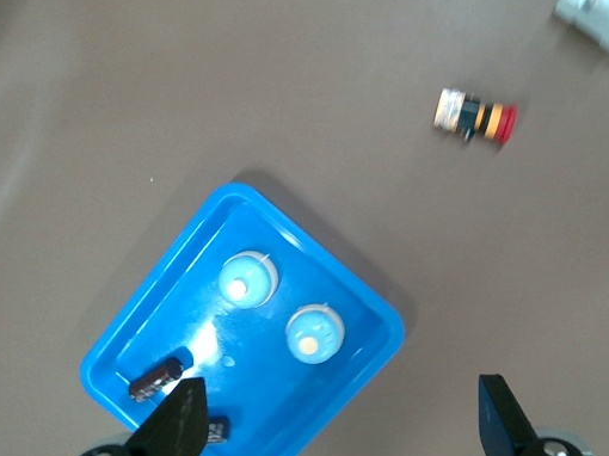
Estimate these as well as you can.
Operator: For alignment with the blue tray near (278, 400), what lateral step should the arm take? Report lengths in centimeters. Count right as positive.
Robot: -9.9
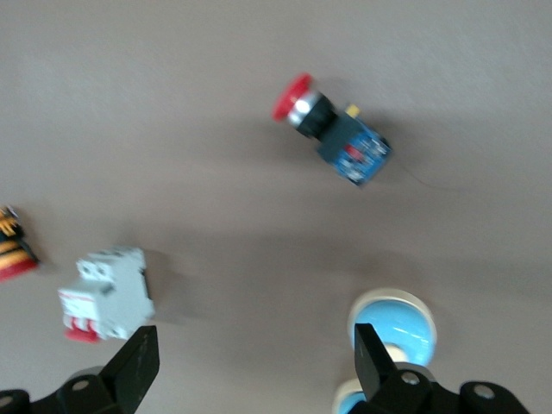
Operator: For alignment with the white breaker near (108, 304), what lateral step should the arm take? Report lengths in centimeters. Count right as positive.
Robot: -13.6
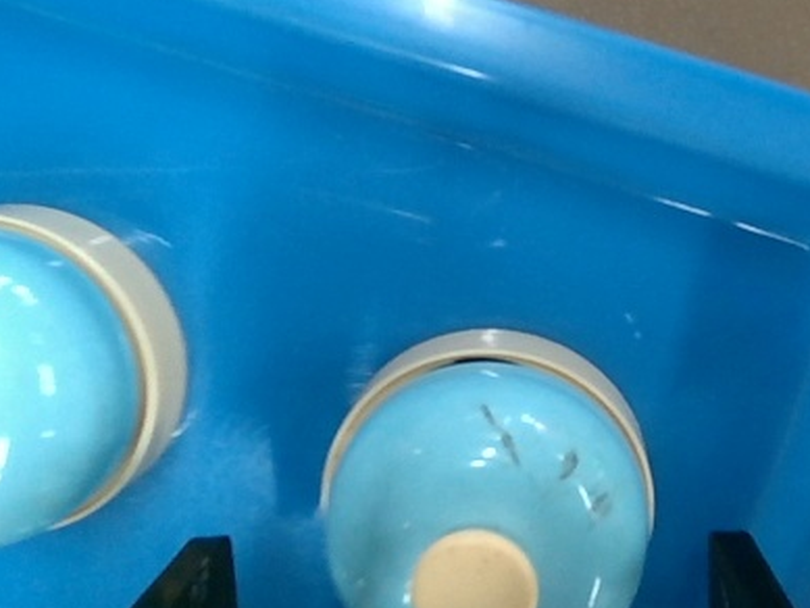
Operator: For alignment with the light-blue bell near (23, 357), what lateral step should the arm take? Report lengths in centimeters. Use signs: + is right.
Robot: -7.2
